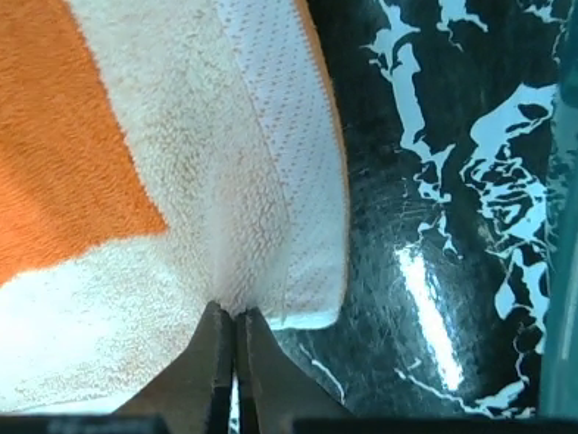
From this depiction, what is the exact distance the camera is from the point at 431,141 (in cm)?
16.0

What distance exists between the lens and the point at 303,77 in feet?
0.440

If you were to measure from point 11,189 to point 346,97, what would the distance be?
92mm

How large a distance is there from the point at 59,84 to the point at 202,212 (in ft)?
0.156

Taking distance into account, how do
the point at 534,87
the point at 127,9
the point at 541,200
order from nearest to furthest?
1. the point at 127,9
2. the point at 534,87
3. the point at 541,200

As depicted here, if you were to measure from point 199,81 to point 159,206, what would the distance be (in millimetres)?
37

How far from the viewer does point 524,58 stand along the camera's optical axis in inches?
5.84

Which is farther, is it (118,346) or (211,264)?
(118,346)

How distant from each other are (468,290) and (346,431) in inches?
6.69

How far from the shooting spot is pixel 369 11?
139 mm

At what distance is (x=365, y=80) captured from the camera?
149 mm

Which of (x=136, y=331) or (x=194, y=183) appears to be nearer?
(x=194, y=183)

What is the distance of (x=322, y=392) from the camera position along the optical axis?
8.9 cm

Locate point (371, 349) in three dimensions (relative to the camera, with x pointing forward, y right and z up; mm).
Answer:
(208, 29, -48)

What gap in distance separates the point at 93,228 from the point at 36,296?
31 millimetres

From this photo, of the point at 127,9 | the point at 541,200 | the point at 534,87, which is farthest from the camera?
the point at 541,200

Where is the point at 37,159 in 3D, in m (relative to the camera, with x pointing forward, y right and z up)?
(0.145, -0.065, 0.015)

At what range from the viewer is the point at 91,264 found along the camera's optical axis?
162 mm

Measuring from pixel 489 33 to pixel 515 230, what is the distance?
6.4 cm

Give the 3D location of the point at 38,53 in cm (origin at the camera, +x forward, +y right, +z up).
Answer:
(13.4, -6.0, 3.9)

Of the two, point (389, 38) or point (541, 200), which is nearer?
point (389, 38)

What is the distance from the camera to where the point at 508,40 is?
0.146m

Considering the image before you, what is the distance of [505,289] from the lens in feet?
0.637
